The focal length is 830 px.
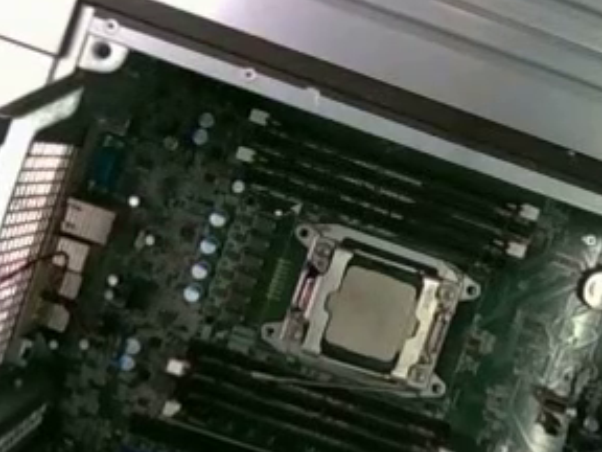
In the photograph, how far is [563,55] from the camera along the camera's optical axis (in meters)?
0.450

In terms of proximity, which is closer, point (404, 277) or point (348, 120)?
point (348, 120)

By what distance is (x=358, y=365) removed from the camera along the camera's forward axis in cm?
43.8

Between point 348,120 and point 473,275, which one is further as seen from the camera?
point 473,275

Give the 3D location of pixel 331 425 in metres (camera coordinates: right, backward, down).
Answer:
(0.017, -0.446, 0.106)

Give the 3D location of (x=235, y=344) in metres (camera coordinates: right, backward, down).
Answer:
(-0.034, -0.448, 0.062)

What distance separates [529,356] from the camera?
1.446 ft

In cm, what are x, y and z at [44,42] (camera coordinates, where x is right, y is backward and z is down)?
(-8.7, -29.2, -6.3)

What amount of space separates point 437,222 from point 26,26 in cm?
22.9

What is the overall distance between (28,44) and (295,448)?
0.835 feet

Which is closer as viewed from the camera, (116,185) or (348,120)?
(348,120)

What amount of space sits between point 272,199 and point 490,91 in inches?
5.32

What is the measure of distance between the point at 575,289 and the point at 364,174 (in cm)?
13.0

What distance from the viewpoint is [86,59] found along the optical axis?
0.294 metres

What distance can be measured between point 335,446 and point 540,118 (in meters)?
0.212

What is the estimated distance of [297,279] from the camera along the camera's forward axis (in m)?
0.440

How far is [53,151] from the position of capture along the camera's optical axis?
0.384 m

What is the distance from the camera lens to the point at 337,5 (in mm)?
455

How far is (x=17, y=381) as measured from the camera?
1.412 feet

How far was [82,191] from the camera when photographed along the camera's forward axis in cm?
43.3

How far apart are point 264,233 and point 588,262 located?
0.174 meters
